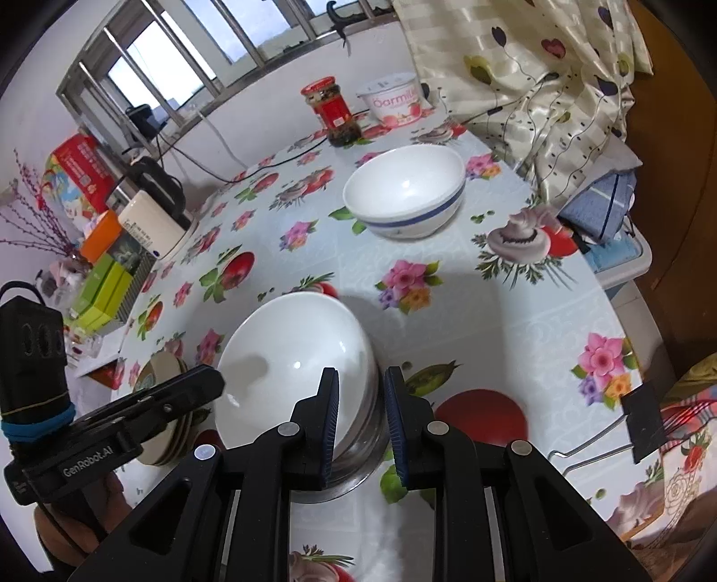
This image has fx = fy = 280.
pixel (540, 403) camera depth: 14.1 cm
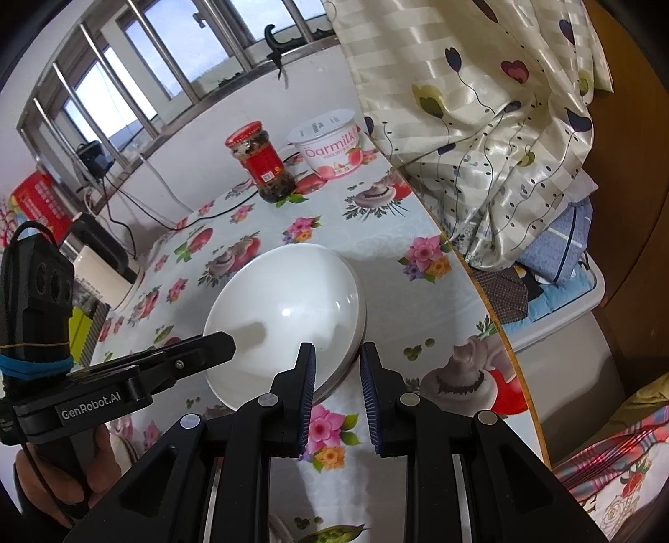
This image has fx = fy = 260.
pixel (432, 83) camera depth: 28.5 cm
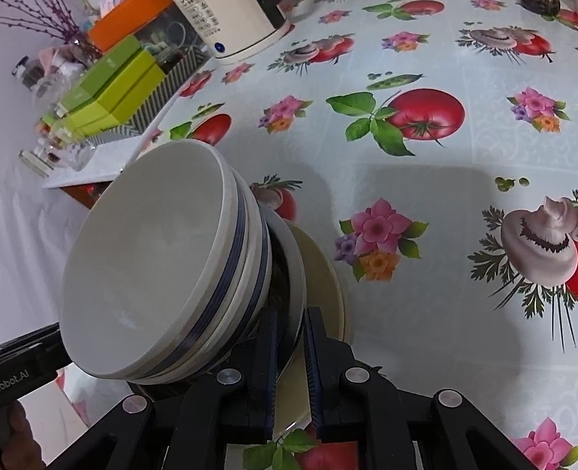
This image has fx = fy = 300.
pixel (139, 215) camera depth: 15.4 cm
